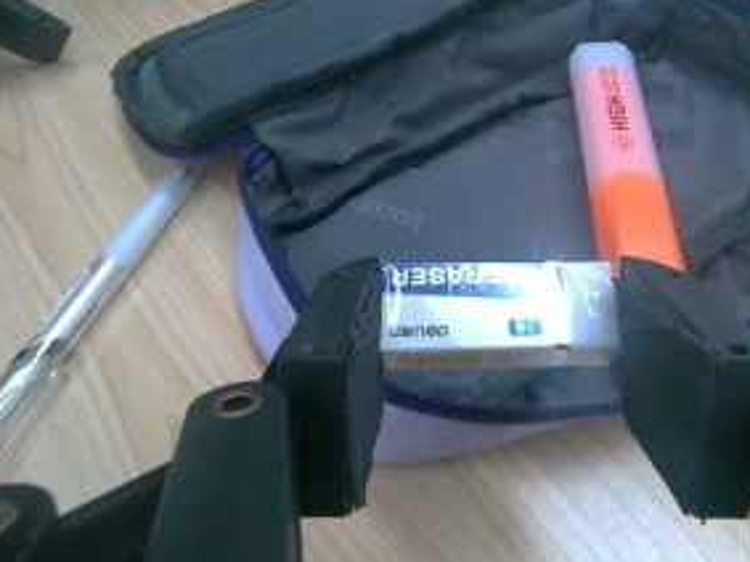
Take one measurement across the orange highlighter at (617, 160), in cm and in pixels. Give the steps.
Real span ≈ 2.4 cm
Edges: (585, 168), (654, 151)
Span in the image = √((654 − 585)² + (168 − 151)²) = 71 px
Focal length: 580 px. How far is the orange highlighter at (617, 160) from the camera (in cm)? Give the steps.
Distance = focal length × real span / span in the image = 580 × 2.4 / 71 = 19.6 cm
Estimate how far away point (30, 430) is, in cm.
17.1
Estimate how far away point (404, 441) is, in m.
0.151
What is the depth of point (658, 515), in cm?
15.8
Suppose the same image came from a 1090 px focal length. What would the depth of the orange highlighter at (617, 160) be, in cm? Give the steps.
Distance = focal length × real span / span in the image = 1090 × 2.4 / 71 = 36.8 cm
